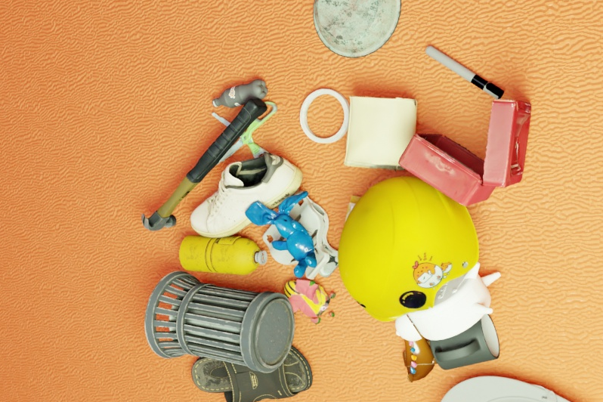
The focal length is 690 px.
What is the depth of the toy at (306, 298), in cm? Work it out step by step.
Edges: (284, 285), (334, 314)
Actual span across the view ~ 10.3 cm
Span in pixels = sqrt((334 - 284)**2 + (314 - 285)**2) = 58 px
Depth = focal length * actual span / span in pixels = 690 * 10.3 / 58 = 122.5 cm
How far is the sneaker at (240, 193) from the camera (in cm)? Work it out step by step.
Edges: (192, 228), (288, 160)
Actual span across the view ~ 21.0 cm
Span in pixels = sqrt((288 - 192)**2 + (228 - 160)**2) = 118 px
Depth = focal length * actual span / span in pixels = 690 * 21.0 / 118 = 122.8 cm
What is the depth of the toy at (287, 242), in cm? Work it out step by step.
Edges: (284, 199), (302, 277)
Actual span across the view ~ 13.6 cm
Span in pixels = sqrt((302 - 284)**2 + (277 - 199)**2) = 80 px
Depth = focal length * actual span / span in pixels = 690 * 13.6 / 80 = 117.3 cm
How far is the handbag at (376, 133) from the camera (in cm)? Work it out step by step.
Edges: (346, 132), (415, 132)
Actual span across the view ~ 11.2 cm
Span in pixels = 415 - 346 = 69 px
Depth = focal length * actual span / span in pixels = 690 * 11.2 / 69 = 112.0 cm
